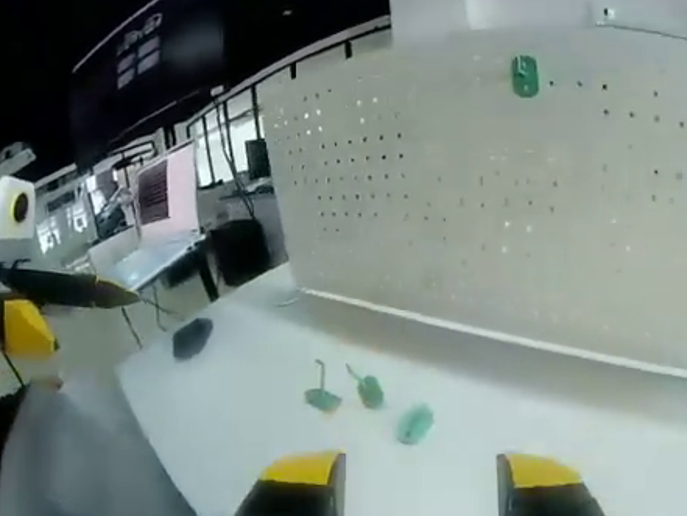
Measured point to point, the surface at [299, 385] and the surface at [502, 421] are 9.3 inches apart.
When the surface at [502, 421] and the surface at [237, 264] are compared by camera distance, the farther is the surface at [237, 264].
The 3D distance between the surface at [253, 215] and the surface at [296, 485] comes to 114.1 inches.
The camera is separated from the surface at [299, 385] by 14.9 inches.
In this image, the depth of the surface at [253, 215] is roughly 111.3 inches.
